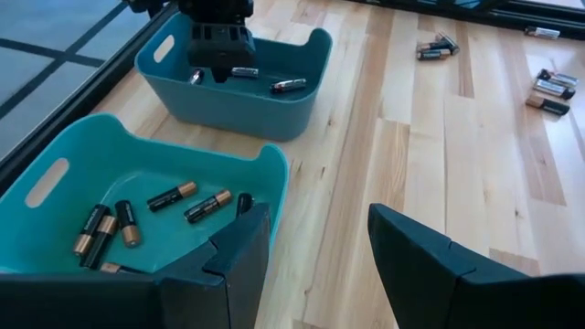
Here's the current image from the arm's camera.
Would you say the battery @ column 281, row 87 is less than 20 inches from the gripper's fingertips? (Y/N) Y
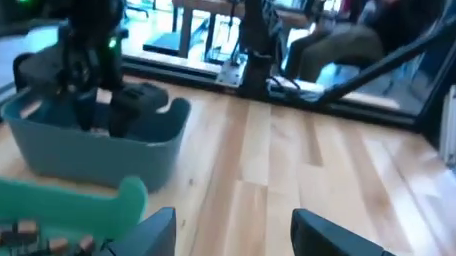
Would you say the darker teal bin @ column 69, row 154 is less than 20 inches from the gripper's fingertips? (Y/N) Y
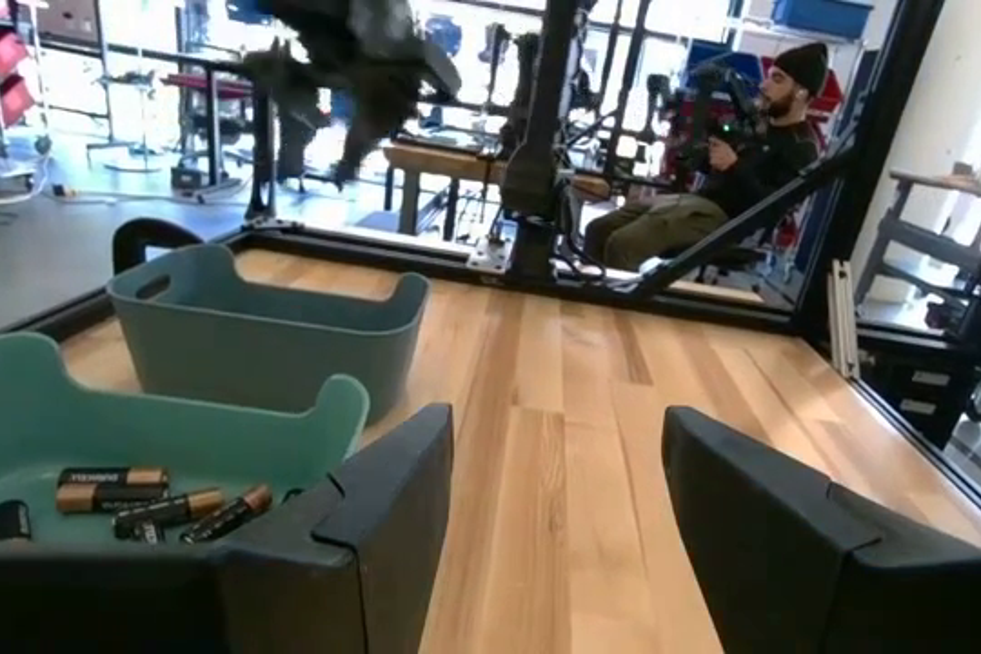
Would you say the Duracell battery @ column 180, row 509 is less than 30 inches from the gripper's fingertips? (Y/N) Y
